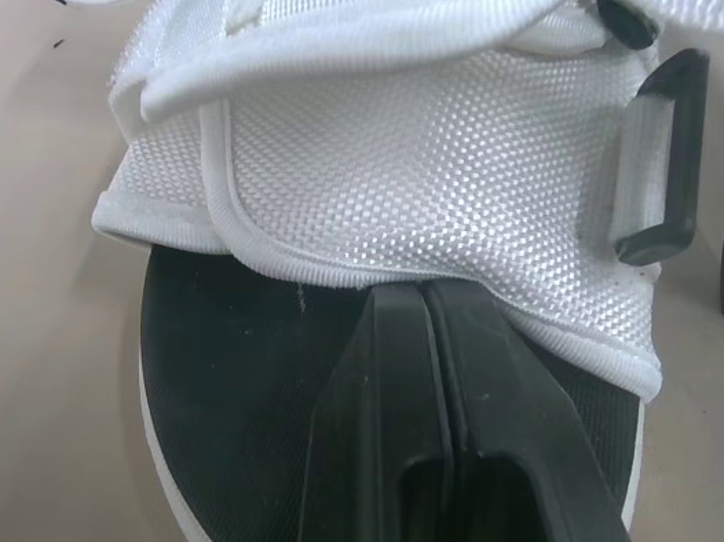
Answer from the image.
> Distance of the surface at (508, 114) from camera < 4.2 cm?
Nope
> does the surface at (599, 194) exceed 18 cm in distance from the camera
Nope
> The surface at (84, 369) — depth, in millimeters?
Roughly 119 mm
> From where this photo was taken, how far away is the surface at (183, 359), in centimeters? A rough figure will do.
Roughly 10 cm
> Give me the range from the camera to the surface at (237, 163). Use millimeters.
Roughly 96 mm
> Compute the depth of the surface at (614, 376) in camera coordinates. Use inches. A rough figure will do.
Roughly 4 in
